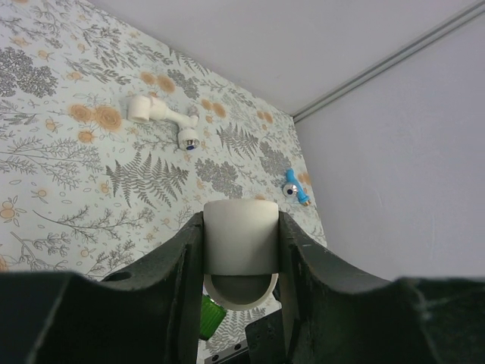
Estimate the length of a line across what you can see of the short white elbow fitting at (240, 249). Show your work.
True size ≈ 5.1 cm
Opposite edges: (240, 199), (240, 309)
Size in pixels = 309 - 199 = 110 px
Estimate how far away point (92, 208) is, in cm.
39.9
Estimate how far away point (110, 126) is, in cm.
46.6
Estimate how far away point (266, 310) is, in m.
0.57
